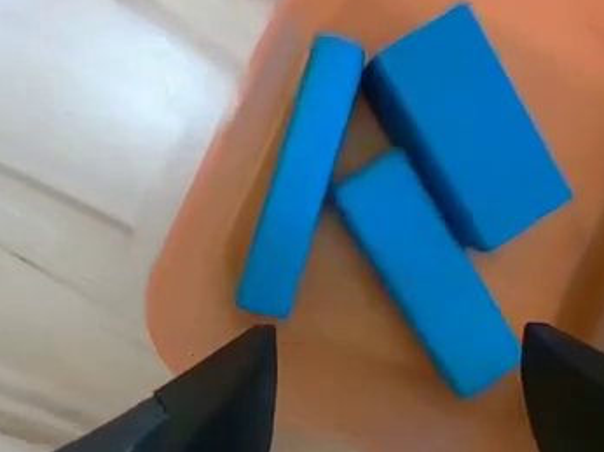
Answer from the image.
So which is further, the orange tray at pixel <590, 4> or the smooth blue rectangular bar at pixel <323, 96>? The orange tray
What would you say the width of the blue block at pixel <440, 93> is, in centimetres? About 3.2 cm
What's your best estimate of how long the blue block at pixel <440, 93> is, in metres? About 0.060 m
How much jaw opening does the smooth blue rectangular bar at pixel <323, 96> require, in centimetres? About 1.5 cm
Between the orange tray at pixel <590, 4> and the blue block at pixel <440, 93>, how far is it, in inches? About 3.0 in
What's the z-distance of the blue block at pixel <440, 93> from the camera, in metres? About 0.148 m
